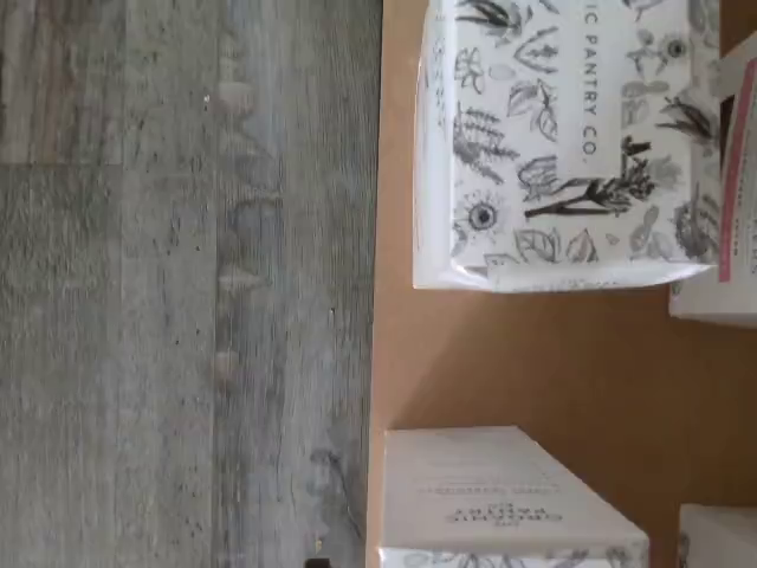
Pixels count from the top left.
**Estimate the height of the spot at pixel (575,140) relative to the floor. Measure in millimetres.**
Relative to the floor, the height of the spot at pixel (575,140) is 259 millimetres.

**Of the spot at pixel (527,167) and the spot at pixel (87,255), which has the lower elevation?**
The one that's lower is the spot at pixel (87,255).

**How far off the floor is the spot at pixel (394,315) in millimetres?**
Relative to the floor, the height of the spot at pixel (394,315) is 70 millimetres.

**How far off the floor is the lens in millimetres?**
The camera is 423 millimetres above the floor.

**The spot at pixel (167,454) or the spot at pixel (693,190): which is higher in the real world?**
The one that's higher is the spot at pixel (693,190).

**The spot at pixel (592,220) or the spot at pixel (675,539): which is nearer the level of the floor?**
The one that's lower is the spot at pixel (675,539).

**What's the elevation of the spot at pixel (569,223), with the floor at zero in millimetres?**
Measured up from the floor, the spot at pixel (569,223) is at 259 millimetres.

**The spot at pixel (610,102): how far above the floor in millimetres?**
Measured up from the floor, the spot at pixel (610,102) is at 260 millimetres.

